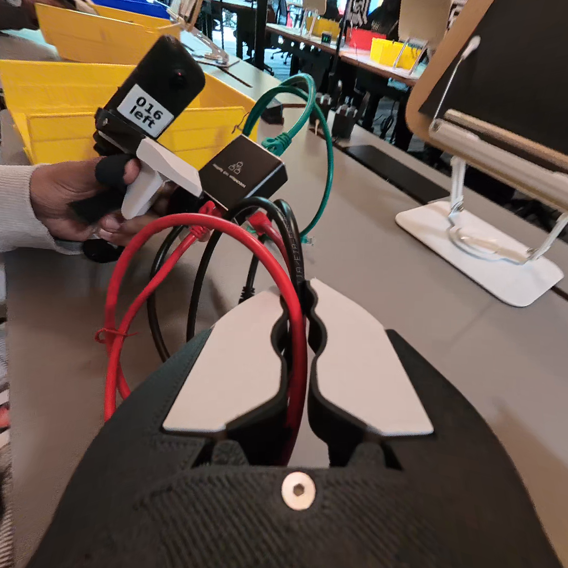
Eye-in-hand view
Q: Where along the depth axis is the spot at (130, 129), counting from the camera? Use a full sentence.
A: The spot at (130, 129) appears at a camera distance of 21.3 cm.
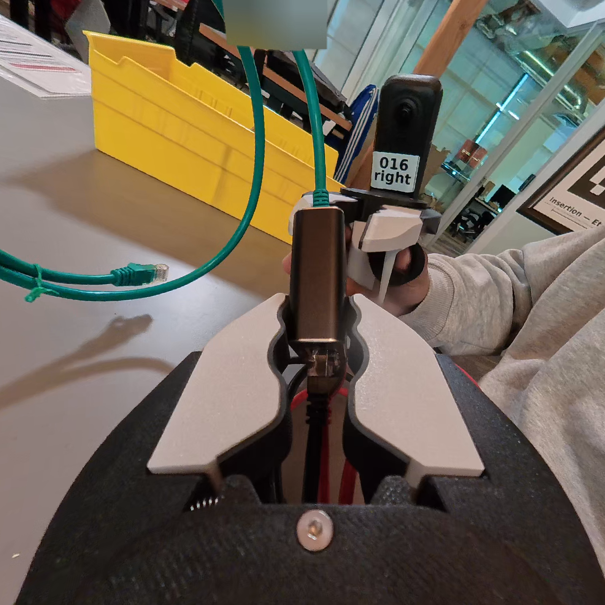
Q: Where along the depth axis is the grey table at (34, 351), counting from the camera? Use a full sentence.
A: The grey table at (34, 351) appears at a camera distance of 17.4 cm.
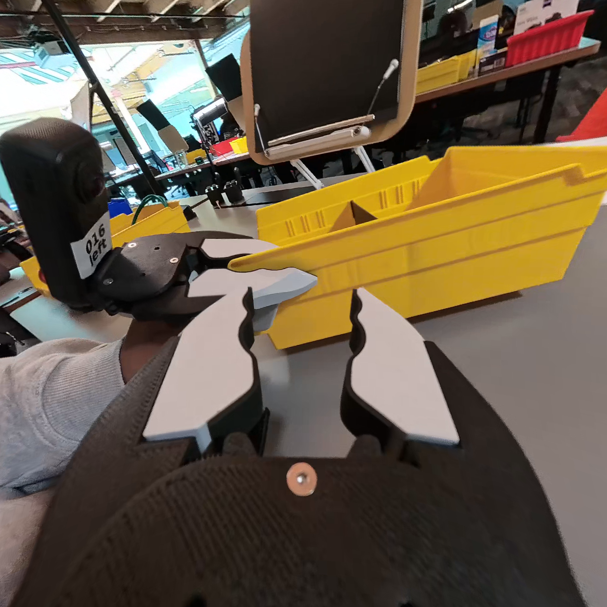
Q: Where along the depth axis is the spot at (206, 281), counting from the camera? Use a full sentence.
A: The spot at (206, 281) appears at a camera distance of 17.5 cm.
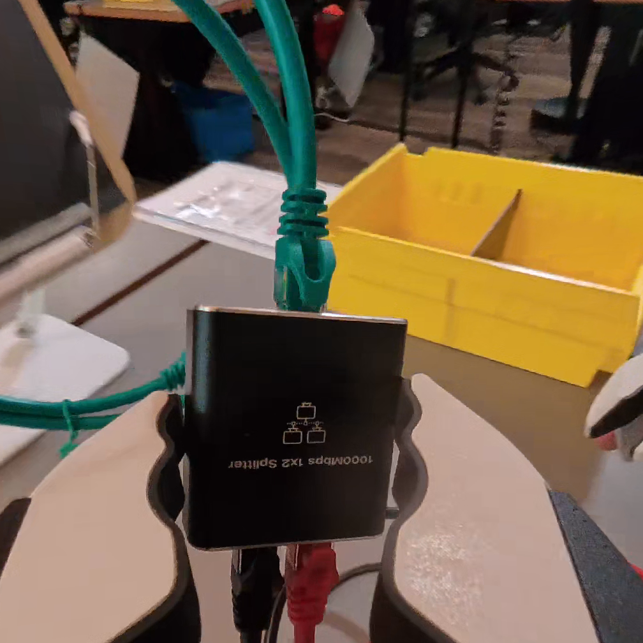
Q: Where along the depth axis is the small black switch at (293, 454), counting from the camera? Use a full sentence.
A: The small black switch at (293, 454) appears at a camera distance of 12.0 cm.
